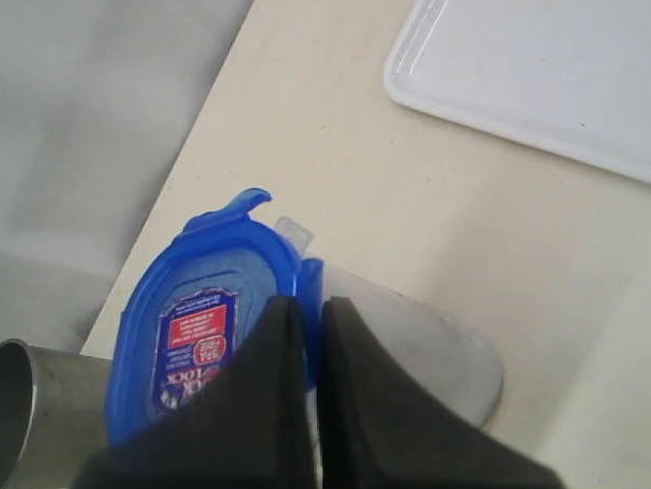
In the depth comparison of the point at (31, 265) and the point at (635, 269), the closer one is the point at (635, 269).
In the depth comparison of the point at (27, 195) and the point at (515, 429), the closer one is the point at (515, 429).
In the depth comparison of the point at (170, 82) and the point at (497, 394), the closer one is the point at (497, 394).
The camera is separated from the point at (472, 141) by 31.9 centimetres.
